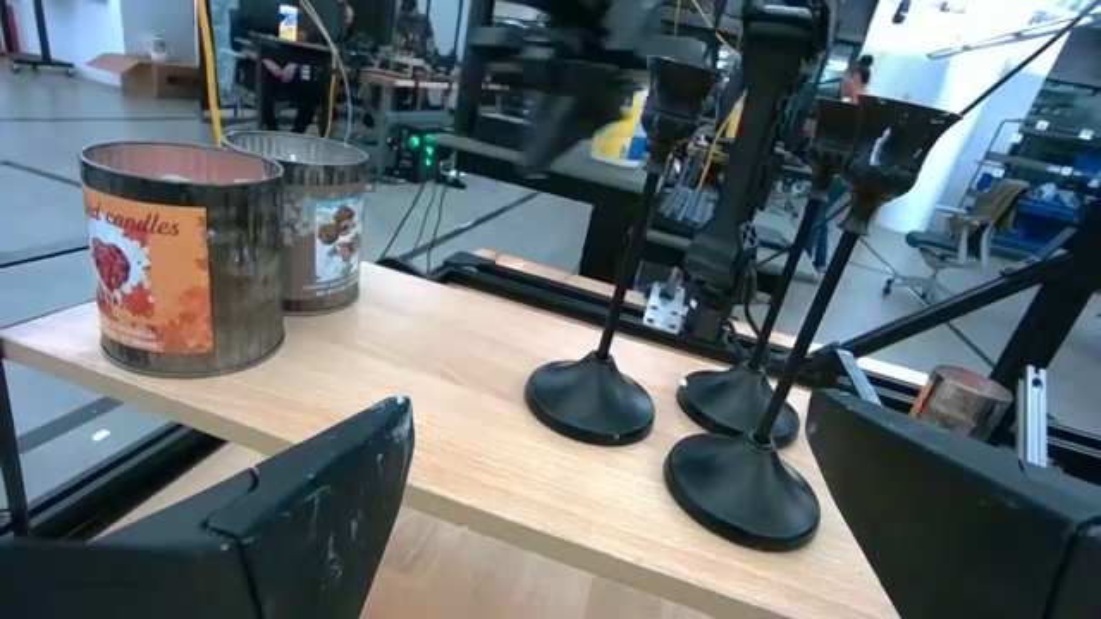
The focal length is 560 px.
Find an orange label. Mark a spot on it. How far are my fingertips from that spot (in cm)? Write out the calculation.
Where the fingertips would meet: pixel (606, 413), depth ≈ 11.0 cm
Orange label: pixel (147, 234), depth ≈ 21.5 cm
Ahead = object depth - fingertip depth = 21.5 - 11.0 = 10.5 cm
Right of the fingertips ≈ -16.9 cm
Down from the fingertips ≈ -5.1 cm
Distance = sqrt(ahead^2 + right^2 + down^2) = sqrt(10.5^2 + (-16.9)^2 + (-5.1)^2) = 20.5 cm
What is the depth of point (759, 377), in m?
0.302
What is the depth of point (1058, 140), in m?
4.220
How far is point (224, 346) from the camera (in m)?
0.246
